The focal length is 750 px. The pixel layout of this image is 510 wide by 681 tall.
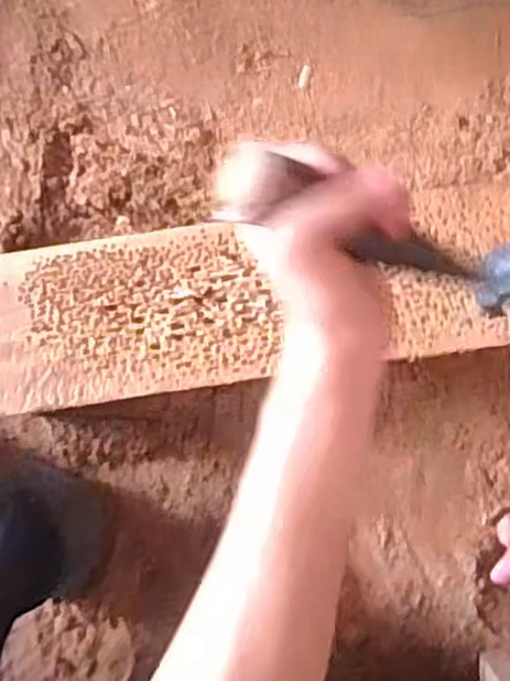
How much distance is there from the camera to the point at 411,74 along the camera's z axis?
24.45 inches

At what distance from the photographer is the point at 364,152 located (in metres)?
0.623

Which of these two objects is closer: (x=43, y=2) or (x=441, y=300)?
(x=441, y=300)

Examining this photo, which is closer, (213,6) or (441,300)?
(441,300)

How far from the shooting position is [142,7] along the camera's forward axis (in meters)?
0.620

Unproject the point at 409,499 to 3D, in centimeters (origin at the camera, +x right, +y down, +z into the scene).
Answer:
(13.0, 12.9, 64.0)

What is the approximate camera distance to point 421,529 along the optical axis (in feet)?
2.099

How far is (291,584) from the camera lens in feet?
1.103

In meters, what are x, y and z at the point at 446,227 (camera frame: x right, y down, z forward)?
(0.146, -0.086, 0.554)

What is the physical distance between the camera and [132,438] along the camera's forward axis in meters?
0.646

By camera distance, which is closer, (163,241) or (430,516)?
(163,241)

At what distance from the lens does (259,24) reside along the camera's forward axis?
62.0 centimetres

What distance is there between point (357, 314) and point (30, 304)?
1.044 ft

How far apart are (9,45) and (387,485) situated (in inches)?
19.27

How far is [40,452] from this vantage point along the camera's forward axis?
0.651 metres

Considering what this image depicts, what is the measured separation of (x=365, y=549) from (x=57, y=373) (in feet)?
0.941

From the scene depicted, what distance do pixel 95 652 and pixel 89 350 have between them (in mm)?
251

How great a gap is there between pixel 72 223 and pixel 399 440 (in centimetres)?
33.2

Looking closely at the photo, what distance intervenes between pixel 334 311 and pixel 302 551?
10.4 cm

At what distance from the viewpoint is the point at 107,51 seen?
2.067 ft

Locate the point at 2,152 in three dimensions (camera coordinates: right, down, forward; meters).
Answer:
(-0.214, -0.162, 0.650)
